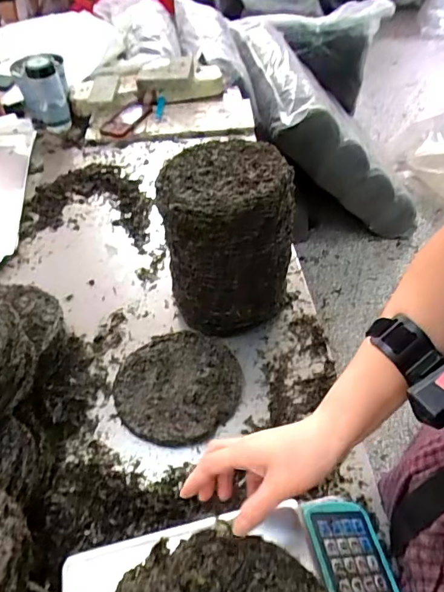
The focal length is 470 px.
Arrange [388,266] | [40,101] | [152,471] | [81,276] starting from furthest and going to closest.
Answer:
[388,266] > [40,101] > [81,276] > [152,471]

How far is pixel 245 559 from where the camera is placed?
1.326ft

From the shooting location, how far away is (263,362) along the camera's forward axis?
790mm

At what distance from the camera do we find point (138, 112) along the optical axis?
1349 mm

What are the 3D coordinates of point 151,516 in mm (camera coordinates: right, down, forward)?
(-91, 283, 611)

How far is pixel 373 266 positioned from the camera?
198.0 cm

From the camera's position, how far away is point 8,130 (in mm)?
1320

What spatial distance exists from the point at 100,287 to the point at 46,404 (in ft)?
0.88

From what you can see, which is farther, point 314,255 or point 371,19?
point 371,19

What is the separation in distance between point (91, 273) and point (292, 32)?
1.87 metres

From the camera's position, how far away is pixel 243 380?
2.488ft

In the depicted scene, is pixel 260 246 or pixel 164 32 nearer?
pixel 260 246

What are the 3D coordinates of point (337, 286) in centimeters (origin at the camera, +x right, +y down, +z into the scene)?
(46.2, -3.8, 190.3)

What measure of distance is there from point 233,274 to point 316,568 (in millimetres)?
408

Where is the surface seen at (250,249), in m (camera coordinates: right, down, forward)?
(0.043, -0.069, 0.704)

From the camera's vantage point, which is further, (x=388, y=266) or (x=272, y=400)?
(x=388, y=266)

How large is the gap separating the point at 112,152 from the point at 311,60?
141.8 cm

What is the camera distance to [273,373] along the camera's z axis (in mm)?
775

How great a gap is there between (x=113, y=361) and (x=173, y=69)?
0.94m

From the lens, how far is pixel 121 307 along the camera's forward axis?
0.89 meters

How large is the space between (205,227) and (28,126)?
90.6cm

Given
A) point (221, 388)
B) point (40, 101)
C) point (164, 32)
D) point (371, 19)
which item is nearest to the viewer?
point (221, 388)

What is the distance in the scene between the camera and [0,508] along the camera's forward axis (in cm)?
48.8
